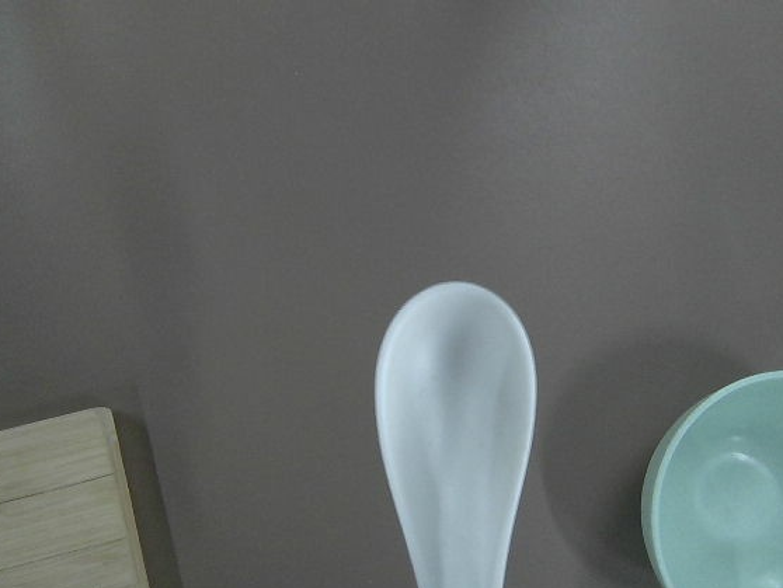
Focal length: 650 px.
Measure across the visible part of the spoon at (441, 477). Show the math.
Actual size ≈ 4.1 cm
Opposite edges: (387, 477), (524, 477)
Apparent size = 524 - 387 = 137 px
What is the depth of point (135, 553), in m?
0.310
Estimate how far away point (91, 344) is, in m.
0.333
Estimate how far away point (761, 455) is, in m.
0.335
